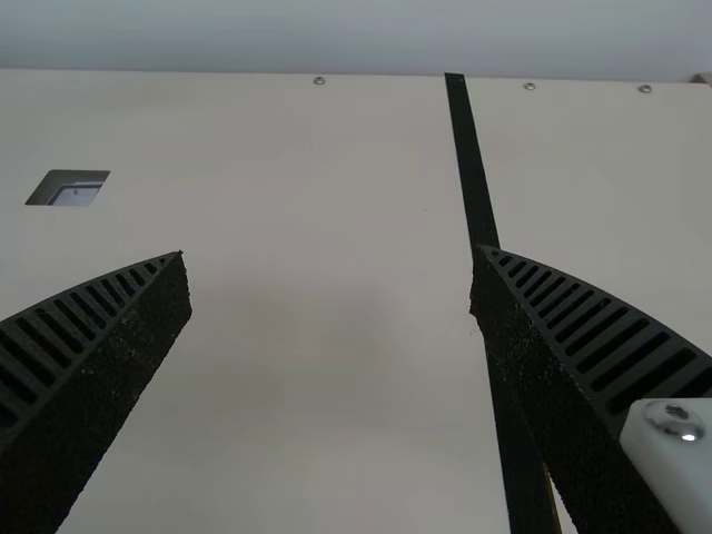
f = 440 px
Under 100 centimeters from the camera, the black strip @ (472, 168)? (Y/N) Y
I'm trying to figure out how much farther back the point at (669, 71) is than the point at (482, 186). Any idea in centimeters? 15.8 centimeters
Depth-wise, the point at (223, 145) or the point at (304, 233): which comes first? the point at (304, 233)
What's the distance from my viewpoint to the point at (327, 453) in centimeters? 26.9 centimeters
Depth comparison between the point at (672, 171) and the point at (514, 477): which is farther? the point at (672, 171)
